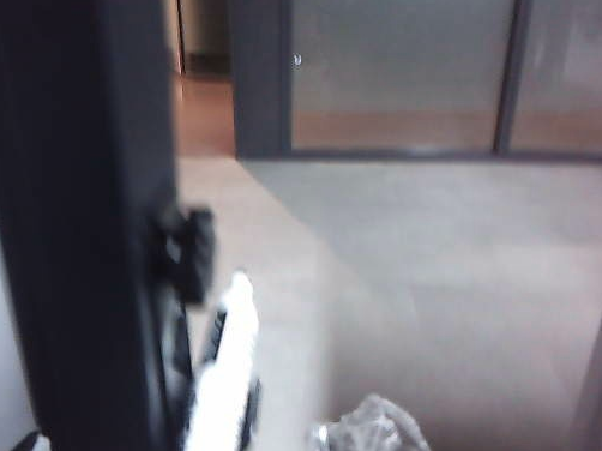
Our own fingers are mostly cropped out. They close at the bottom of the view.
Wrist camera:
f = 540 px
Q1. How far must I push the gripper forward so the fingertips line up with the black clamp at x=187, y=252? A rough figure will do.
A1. 3 cm

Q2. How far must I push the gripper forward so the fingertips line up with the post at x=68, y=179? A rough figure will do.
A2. 3 cm

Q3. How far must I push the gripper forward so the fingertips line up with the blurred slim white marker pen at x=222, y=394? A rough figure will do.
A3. 3 cm

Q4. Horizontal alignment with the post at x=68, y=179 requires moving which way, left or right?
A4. left

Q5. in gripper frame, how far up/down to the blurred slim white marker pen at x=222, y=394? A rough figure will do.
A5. down 3 cm

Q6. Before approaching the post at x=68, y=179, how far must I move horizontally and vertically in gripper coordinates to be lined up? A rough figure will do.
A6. left 2 cm and up 4 cm

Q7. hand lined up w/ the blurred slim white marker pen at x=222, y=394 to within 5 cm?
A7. yep

